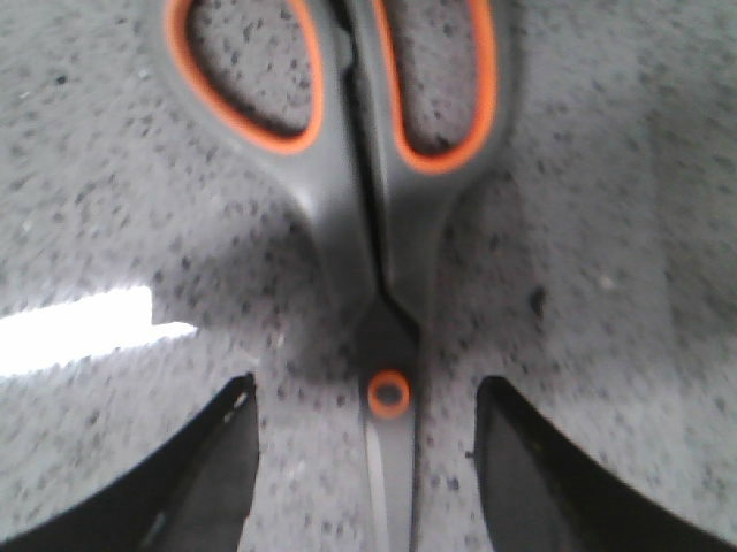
What's the depth to the point at 576,484, in m?
0.08m
how far the point at 119,205 from the point at 571,54
(Unit: m)
0.12m
Could you estimate how far the point at 327,331 is from the camera, in m?
0.15m
How far from the point at 333,184 is the point at 417,41, in m?
0.04m
Compared with the point at 571,54, is the point at 220,491 farther from the camera? Answer yes or no.
No
From the camera, how far is the point at 333,184, in m?
0.13m
